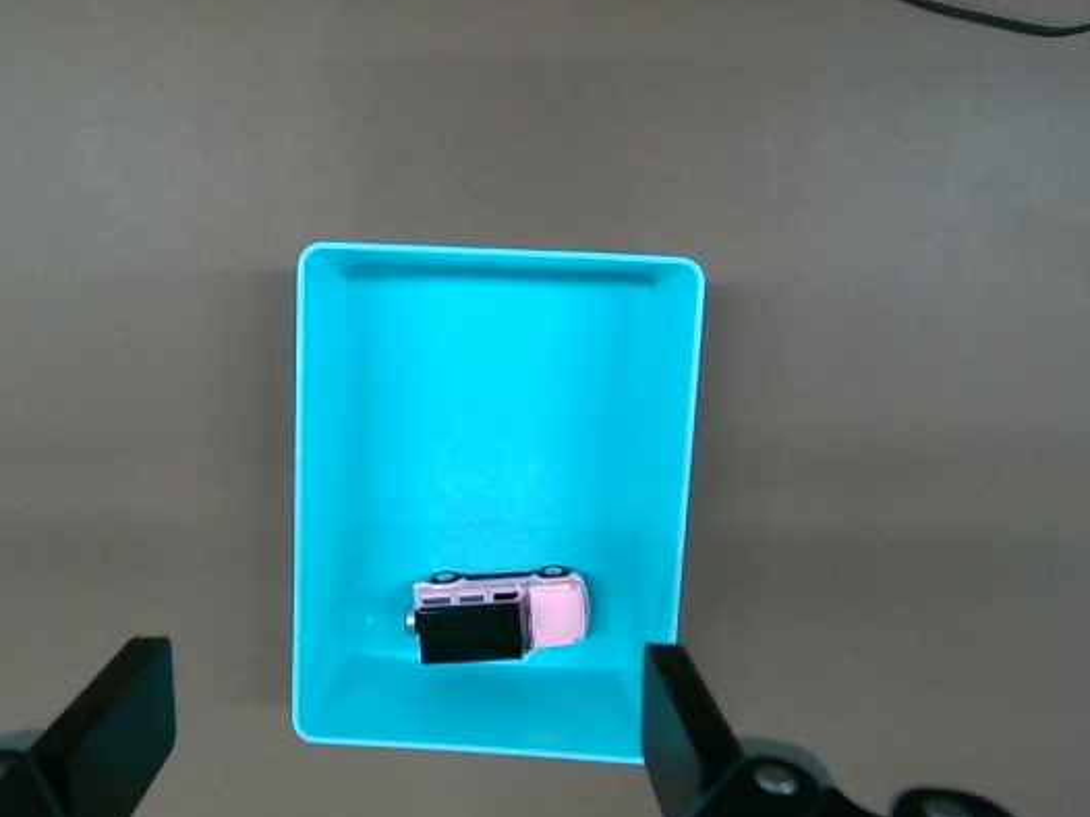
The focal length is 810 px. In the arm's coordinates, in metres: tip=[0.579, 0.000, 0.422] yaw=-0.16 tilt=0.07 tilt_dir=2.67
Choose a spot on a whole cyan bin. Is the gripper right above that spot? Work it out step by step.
Whole cyan bin: pixel (496, 401)
Going straight down, the gripper lands at: (485, 395)
Error right in the image: about 0.008 m
Error up in the image: about -0.004 m
Image right, in the arm's axes = (cos(yaw), sin(yaw)) = (cos(-0.16), sin(-0.16)) = (0.987, -0.159)
Image up, in the arm's axes = (-sin(yaw), cos(yaw)) = (0.159, 0.987)
Move = error right * image right + error up * image up = 0.008 * (0.987, -0.159) + (-0.004) * (0.159, 0.987) = (0.007, -0.005) m
Goal = tip + move = (0.579, 0.000) + (0.007, -0.005) = (0.586, -0.005) m
Length of the move = sqrt(0.007^2 + (-0.005)^2) = 0.009 m
Lined up (within 0.02 m)? 0.009 < 0.02, so yes
